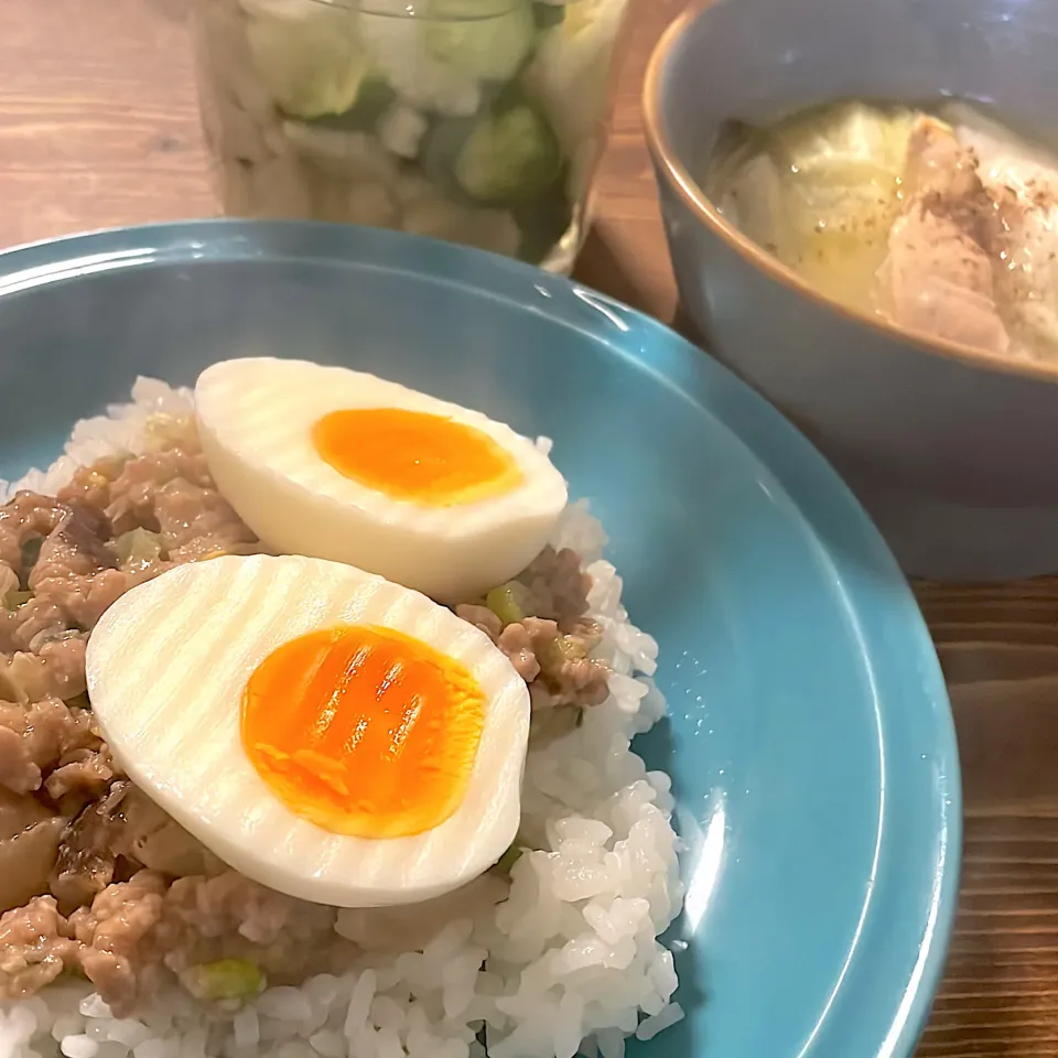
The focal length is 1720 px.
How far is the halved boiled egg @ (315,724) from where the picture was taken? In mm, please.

211 millimeters

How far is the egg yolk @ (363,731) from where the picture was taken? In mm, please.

211 millimeters

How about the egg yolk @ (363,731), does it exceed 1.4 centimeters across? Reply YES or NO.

YES

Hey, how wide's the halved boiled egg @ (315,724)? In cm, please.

4.0 centimeters

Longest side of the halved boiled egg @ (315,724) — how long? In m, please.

0.057 meters

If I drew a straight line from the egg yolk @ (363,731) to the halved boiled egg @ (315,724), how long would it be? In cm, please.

0.6 centimeters

